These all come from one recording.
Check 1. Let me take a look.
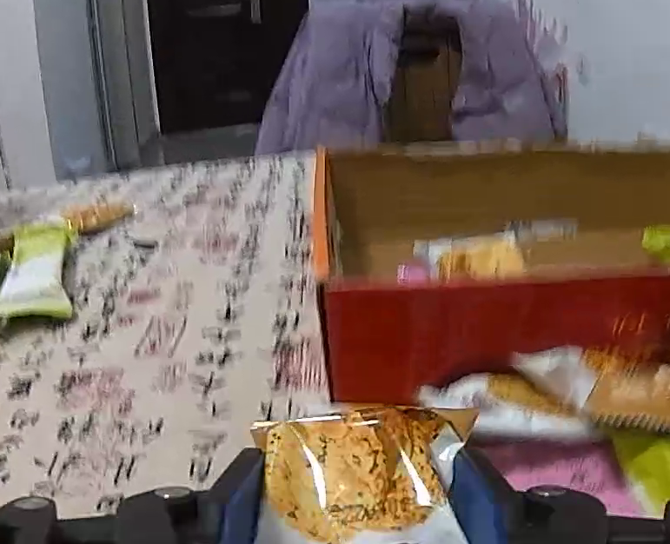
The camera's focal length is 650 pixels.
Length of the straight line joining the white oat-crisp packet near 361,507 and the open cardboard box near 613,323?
Just about 0.17 m.
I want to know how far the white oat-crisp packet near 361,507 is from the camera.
About 0.13 m.
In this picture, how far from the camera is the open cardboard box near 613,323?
Its depth is about 0.25 m.
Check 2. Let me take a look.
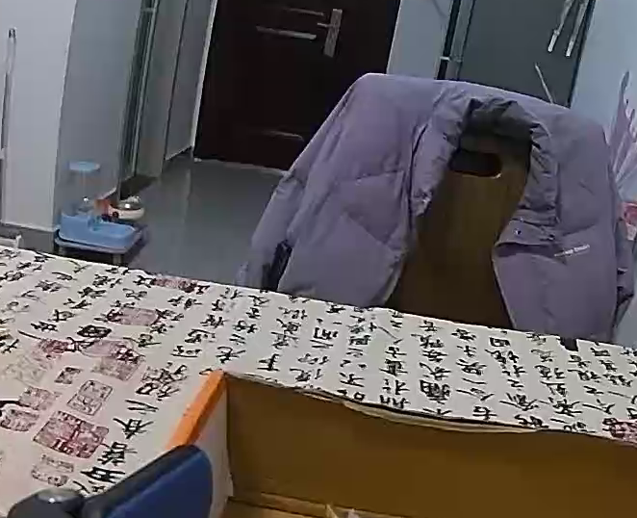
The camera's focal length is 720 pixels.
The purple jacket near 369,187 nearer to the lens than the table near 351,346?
no
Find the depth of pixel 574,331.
Roughly 1.13 m.
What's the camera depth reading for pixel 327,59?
Somewhere near 4.57 m.
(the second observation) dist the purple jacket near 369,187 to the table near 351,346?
Just about 0.61 m.
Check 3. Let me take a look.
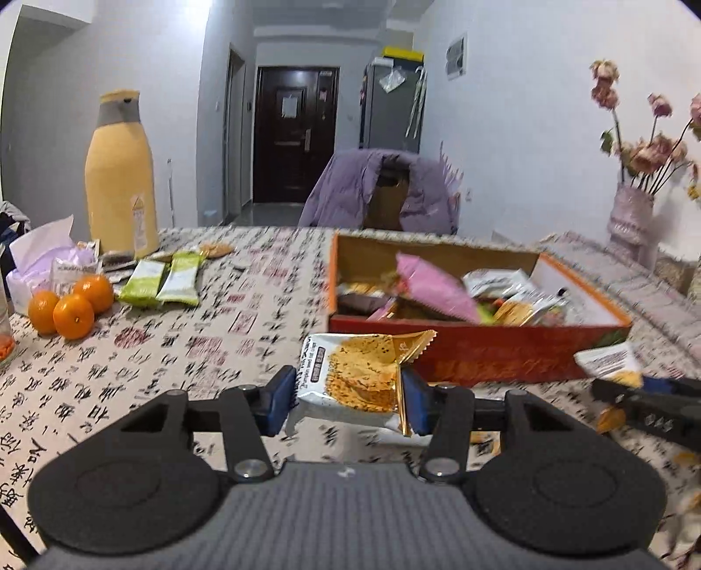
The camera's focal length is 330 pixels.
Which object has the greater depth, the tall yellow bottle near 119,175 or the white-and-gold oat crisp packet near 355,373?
The tall yellow bottle is deeper.
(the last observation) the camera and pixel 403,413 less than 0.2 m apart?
yes
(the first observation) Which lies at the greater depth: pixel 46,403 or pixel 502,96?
It's pixel 502,96.
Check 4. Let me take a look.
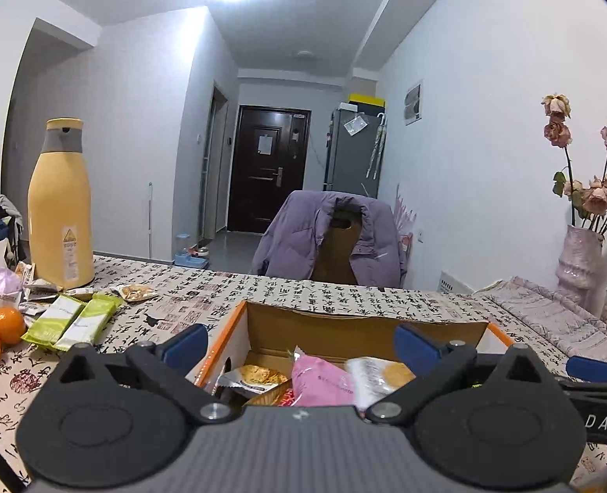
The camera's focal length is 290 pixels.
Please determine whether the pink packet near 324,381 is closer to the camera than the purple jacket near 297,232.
yes
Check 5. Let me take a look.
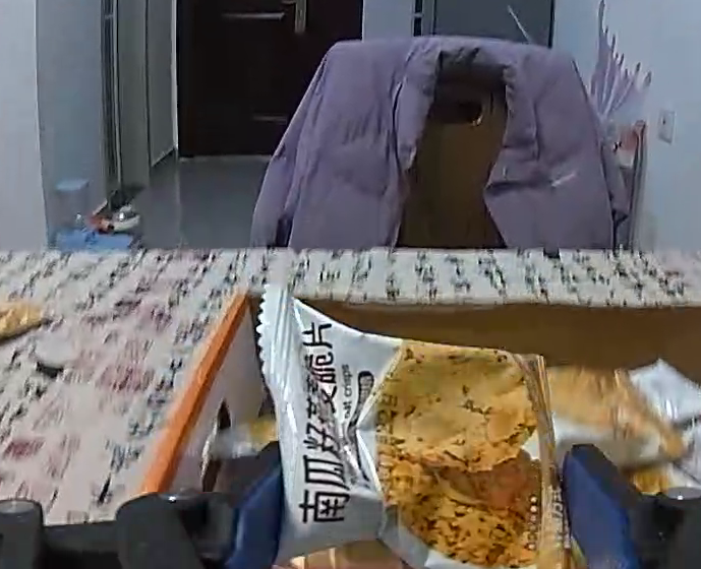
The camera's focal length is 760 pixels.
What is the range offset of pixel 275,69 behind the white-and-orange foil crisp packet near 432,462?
It's 4.51 m deeper.
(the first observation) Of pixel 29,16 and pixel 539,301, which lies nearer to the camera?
Looks like pixel 539,301.
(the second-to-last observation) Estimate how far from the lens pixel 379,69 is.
Maybe 3.11 m.
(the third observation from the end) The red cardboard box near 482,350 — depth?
0.25 m or so.
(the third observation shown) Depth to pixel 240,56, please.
Close to 2.99 m.
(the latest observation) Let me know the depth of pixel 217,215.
I'd estimate 3.56 m.
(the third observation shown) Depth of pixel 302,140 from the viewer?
Pixel 302,140 sits about 4.33 m away.
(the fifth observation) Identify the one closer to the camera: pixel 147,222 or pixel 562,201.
Looks like pixel 562,201.
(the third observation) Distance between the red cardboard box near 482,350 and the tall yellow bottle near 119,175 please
Best guess: 0.57 m.
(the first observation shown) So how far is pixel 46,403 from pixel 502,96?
Roughly 1.14 m.
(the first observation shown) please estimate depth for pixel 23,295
0.39 m.
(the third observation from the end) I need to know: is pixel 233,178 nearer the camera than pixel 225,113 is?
no
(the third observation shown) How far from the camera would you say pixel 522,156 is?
1.32 m, roughly.
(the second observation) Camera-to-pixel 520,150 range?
1.14 m.
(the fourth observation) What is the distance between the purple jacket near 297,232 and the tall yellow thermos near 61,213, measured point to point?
About 0.88 m apart.
